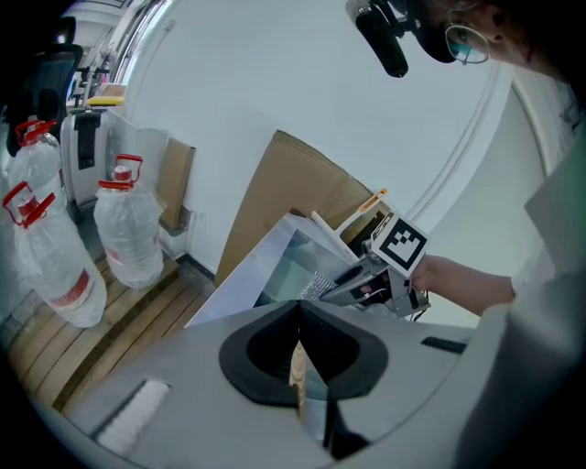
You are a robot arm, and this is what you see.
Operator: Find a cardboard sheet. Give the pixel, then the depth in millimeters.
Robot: (x=284, y=191), 497 millimetres
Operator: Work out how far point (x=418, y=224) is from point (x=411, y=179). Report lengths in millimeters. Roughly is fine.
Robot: Approx. 176 millimetres
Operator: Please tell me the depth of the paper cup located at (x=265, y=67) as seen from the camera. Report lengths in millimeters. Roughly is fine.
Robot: Paper cup not found
